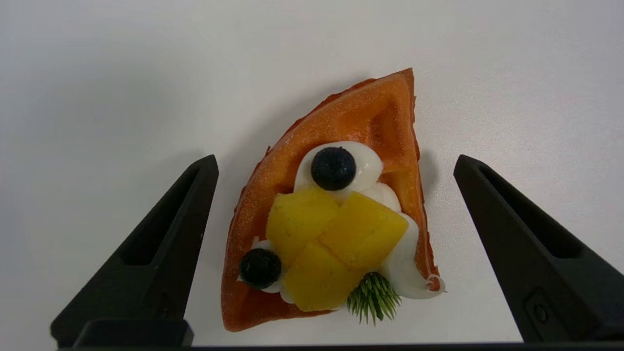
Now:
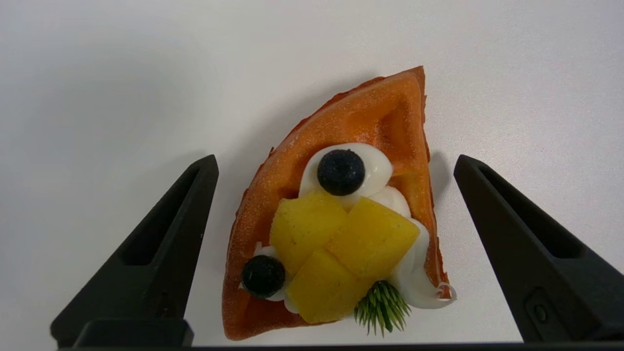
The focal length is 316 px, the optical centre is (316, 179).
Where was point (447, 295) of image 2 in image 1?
[437, 287]
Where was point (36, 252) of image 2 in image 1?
[41, 249]
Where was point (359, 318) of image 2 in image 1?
[351, 307]
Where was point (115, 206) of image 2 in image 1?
[117, 204]
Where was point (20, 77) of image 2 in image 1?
[26, 80]
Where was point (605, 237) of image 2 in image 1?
[590, 232]
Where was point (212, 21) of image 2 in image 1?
[211, 26]
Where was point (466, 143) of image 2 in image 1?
[456, 142]
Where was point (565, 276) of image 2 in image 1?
on the gripper
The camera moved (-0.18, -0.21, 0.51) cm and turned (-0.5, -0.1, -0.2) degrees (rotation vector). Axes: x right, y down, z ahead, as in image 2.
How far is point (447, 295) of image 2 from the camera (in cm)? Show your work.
Same point in image 1: (437, 287)
Lens distortion: small
Without the rotation = (437, 287) rotated by (0.5, 0.1, 0.2) degrees = (437, 284)
Shift in y = 284 - 295 = -11 px
Pixels from centre = 284 - 179 = 105 px
Depth = (focal length · move down - pixels from centre · move ahead) / shift = (316 · (-0.21) - 105 · 0.51) / (-11) = (-66.36 - 53.55) / (-11) = -119.91 / (-11) = 10.9 cm
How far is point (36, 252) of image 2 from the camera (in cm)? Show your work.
Same point in image 1: (41, 249)
Lens distortion: small
Without the rotation = (41, 249) rotated by (0.5, 0.1, 0.2) degrees = (42, 245)
Shift in y = 245 - 252 = -7 px, too small to triangulate
Estimated depth ≈ 14.1 cm
